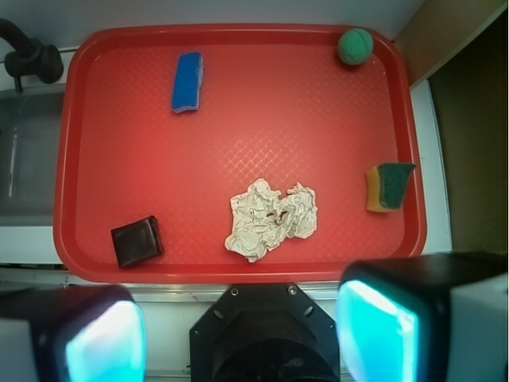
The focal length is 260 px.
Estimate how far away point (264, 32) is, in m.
0.295
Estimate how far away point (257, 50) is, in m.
0.300
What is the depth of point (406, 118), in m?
0.279
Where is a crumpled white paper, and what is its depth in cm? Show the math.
Position in the image: (270, 220)
Edge pixels: (233, 217), (317, 228)
Size in the image = √((317 - 233)² + (228 - 217)²) = 85 px
Actual size ≈ 8.5 cm
Depth = focal length × actual size / size in the image = 260 × 8.5 / 85 = 26.0 cm
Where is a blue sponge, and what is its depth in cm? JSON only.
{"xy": [188, 82], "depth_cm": 28.7}
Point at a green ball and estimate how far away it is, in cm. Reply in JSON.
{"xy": [355, 47], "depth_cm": 28.2}
